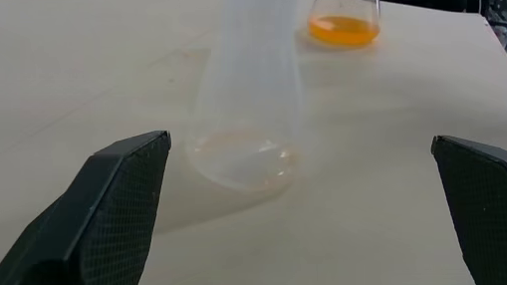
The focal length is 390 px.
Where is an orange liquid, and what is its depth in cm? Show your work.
Pixel: (345, 31)
Edge pixels: (309, 31), (379, 31)
Size in pixels = 379 - 309 = 70 px
Actual size ≈ 8.8 cm
Depth = focal length * actual size / size in pixels = 390 * 8.8 / 70 = 49.0 cm
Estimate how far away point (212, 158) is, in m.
0.27
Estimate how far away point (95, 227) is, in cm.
6.2
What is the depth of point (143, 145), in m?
0.08
